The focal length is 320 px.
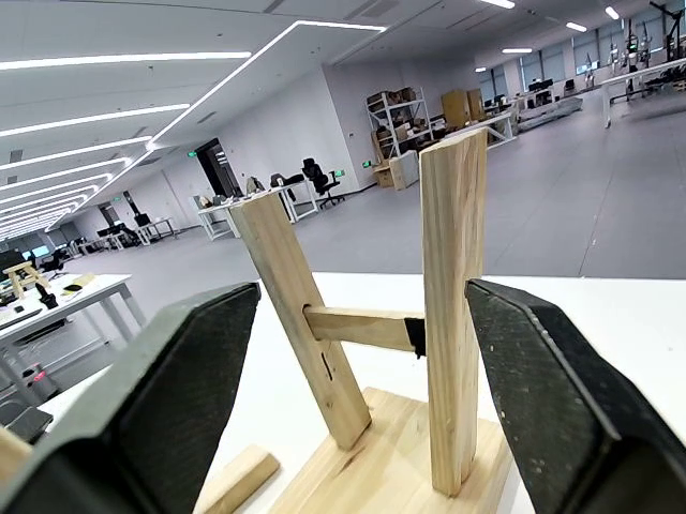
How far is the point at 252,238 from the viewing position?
197 mm

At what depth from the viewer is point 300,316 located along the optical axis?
22.4cm

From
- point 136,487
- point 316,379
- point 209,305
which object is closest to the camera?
point 136,487

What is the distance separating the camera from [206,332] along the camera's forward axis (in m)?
0.071

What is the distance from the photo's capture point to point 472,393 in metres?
0.190

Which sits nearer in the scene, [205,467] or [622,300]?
[205,467]

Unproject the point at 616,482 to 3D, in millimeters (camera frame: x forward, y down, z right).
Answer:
(50, 33, 40)

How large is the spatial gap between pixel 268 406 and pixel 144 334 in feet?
1.189

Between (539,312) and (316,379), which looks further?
(316,379)

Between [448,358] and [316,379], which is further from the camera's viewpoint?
[316,379]

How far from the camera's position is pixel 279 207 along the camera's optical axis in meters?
0.210

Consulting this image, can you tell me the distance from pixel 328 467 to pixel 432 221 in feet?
0.714

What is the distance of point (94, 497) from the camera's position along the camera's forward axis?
0.158ft

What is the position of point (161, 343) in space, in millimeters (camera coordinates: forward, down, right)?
(61, 13, -37)

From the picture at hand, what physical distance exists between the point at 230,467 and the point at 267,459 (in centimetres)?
3.3

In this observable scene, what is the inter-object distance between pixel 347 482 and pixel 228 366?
0.202 meters

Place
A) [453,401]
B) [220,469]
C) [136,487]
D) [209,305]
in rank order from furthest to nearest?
[220,469] > [453,401] > [209,305] > [136,487]

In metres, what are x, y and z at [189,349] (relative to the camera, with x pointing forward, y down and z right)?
(0.065, 0.016, -0.034)

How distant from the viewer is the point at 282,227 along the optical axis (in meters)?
0.211

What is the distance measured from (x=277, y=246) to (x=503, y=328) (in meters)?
0.159

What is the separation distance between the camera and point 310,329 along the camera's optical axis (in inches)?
9.02

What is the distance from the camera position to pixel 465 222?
12.9 centimetres

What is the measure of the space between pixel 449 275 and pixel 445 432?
0.332 feet
